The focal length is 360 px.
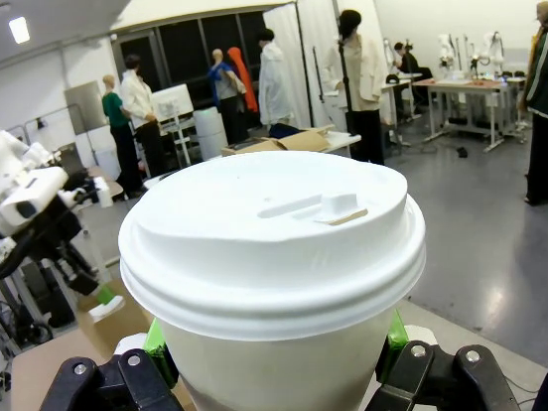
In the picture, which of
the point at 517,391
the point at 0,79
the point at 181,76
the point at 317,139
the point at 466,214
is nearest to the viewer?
the point at 517,391

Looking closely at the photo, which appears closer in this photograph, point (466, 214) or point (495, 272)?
point (495, 272)

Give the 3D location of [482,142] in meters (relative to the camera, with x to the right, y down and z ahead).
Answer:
(2.827, -0.849, 4.282)

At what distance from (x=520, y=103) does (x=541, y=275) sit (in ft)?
4.752

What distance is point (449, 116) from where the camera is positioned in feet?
16.669

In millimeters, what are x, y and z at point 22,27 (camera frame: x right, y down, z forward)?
(-2929, -2106, 3131)

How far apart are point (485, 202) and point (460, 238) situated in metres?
0.710

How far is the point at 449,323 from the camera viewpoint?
1637mm

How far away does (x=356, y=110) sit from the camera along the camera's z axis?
10.426 feet

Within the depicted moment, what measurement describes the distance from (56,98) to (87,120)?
2.277 feet

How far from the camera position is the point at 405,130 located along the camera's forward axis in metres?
5.405

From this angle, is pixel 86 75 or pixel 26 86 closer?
pixel 26 86

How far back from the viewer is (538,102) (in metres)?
2.259

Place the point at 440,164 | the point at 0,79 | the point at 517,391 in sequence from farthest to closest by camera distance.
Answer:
the point at 0,79
the point at 440,164
the point at 517,391

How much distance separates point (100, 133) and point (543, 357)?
640.3 centimetres

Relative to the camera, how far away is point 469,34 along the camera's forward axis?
4536mm

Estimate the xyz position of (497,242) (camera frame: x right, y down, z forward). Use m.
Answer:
(1.629, 0.267, 2.276)

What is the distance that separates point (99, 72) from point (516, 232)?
6.256 m

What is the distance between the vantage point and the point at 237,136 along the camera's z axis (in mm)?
5533

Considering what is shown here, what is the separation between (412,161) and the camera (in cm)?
410.9

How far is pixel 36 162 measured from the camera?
1.849 m

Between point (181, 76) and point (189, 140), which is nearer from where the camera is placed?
point (189, 140)

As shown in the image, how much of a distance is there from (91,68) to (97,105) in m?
0.661
